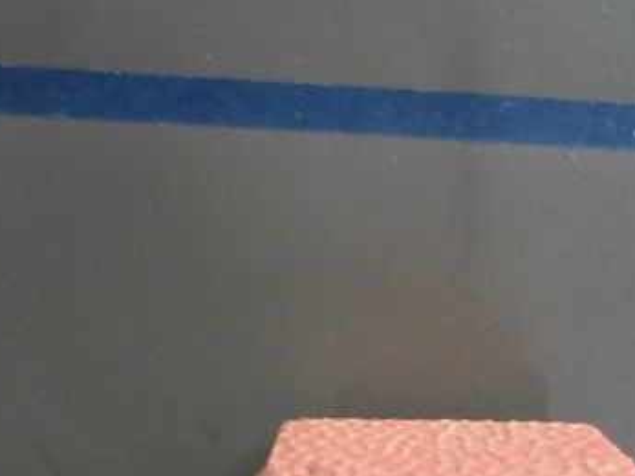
Find the real distance, not the image one, between pixel column 606, row 118 and pixel column 224, row 390. Use cm. -> around 10 cm
Measure how far pixel column 139, row 339 and pixel column 33, row 385 are from each other. Use cm. -> around 2 cm
How far off is pixel column 366, row 48 from pixel column 551, row 110? Use cm. -> around 4 cm
What's the z-distance of pixel column 551, row 110 from the camera? Use cm. -> around 17 cm
Depth of pixel column 139, row 339 from the viewer? Use cm. -> around 18 cm
depth of pixel column 86, row 323
Use cm. -> around 18 cm
